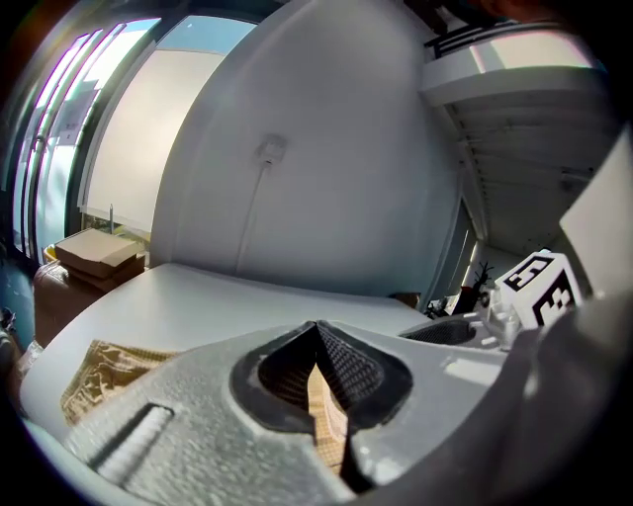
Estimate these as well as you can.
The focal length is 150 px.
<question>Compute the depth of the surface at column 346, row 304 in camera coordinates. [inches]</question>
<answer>Roughly 23.3 inches.</answer>
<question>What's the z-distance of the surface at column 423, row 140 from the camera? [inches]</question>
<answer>Roughly 33.0 inches.</answer>
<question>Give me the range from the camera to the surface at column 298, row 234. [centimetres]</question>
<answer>Roughly 64.9 centimetres.</answer>
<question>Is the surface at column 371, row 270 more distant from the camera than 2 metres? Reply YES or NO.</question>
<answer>NO.</answer>
